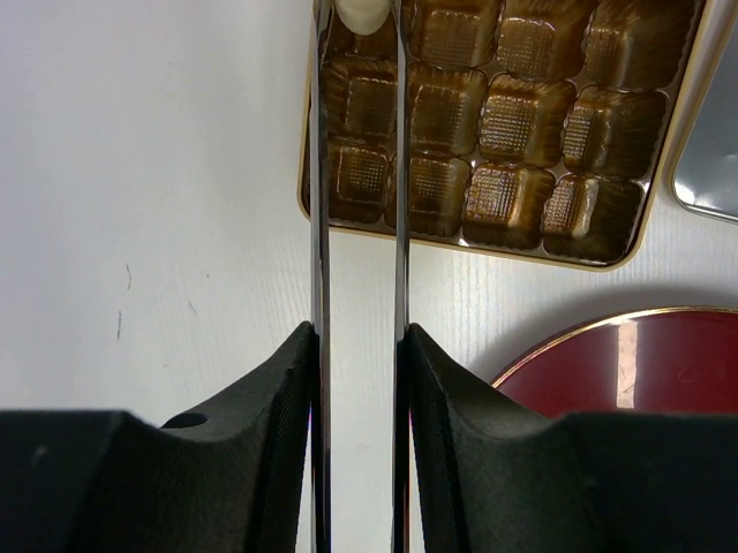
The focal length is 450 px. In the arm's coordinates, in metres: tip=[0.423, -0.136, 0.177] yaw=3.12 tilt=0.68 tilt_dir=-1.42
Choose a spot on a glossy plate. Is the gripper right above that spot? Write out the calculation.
Glossy plate: pixel (660, 360)
Where the gripper would land: (395, 257)
Offset right in the picture ≈ 0.174 m
Offset up in the picture ≈ -0.064 m
Picture right, in the arm's axes = (cos(yaw), sin(yaw)) = (cos(3.12), sin(3.12)) = (-1.000, 0.022)
Picture up, in the arm's axes = (-sin(yaw), cos(yaw)) = (-0.022, -1.000)
Move = offset right · picture right + offset up · picture up = 0.174 · (-1.000, 0.022) + (-0.064) · (-0.022, -1.000) = (-0.173, 0.068) m
New position = tip + move = (0.423, -0.136) + (-0.173, 0.068) = (0.250, -0.068) m
Length of the move = √((-0.173)² + 0.068²) = 0.186 m
Lined up (within 0.02 m)? 0.186 ≥ 0.02, so no
